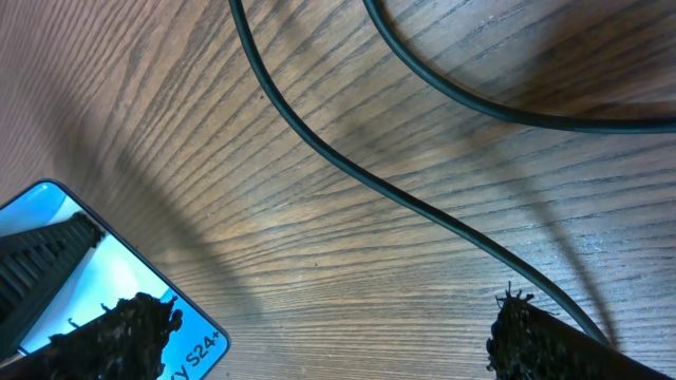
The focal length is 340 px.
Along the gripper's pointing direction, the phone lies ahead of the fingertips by 3.7 in.
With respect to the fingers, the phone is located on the left.
